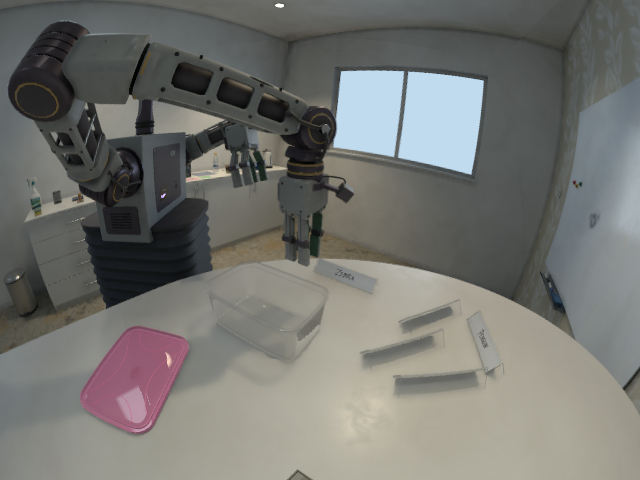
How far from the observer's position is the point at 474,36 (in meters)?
1.67

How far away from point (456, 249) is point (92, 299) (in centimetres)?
356.8

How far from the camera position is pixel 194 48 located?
2.00 m

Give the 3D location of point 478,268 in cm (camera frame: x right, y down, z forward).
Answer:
(168.8, 30.3, 237.8)

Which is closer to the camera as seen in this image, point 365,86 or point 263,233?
point 365,86

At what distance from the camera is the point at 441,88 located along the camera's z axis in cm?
215.6

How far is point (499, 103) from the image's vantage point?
1.80m

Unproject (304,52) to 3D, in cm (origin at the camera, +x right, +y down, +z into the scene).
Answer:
(-21.1, -254.6, 285.6)

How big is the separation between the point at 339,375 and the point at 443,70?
2.87 meters

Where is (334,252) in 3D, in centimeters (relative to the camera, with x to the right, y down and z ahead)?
(16.7, 14.4, 295.7)

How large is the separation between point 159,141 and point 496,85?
2.72m

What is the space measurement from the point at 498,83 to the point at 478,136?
60.6 cm

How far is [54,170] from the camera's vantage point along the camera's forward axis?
133.2 centimetres

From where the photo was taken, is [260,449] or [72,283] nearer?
[260,449]

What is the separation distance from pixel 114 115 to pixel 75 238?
3.877 ft

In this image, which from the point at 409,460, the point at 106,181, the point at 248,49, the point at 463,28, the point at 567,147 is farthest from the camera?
the point at 248,49

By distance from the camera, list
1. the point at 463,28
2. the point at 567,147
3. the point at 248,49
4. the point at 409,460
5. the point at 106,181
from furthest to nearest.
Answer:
the point at 248,49 → the point at 463,28 → the point at 567,147 → the point at 106,181 → the point at 409,460

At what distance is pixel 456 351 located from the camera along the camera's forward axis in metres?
0.44

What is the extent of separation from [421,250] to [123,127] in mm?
3367

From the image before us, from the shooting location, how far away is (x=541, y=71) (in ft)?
4.61

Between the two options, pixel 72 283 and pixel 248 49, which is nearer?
pixel 72 283

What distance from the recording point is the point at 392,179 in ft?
8.94

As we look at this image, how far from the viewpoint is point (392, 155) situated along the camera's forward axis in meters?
2.72
